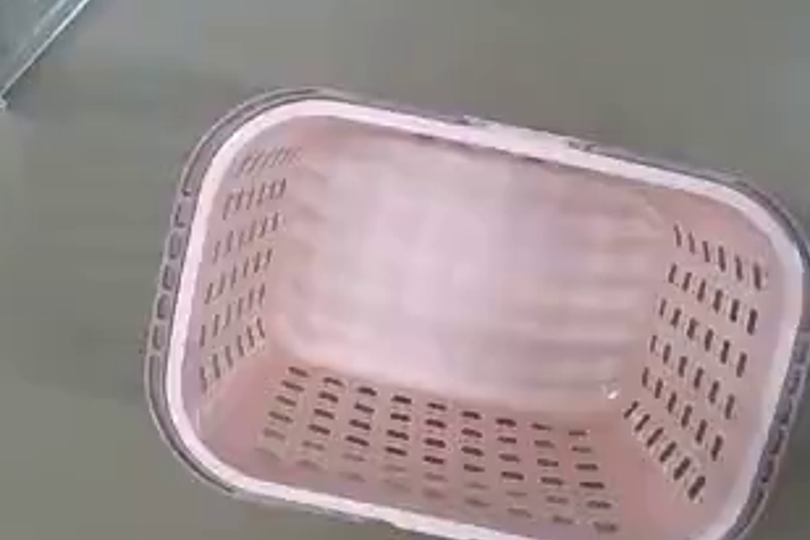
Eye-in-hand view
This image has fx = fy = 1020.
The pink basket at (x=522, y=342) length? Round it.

12 inches

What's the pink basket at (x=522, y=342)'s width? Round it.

8 inches

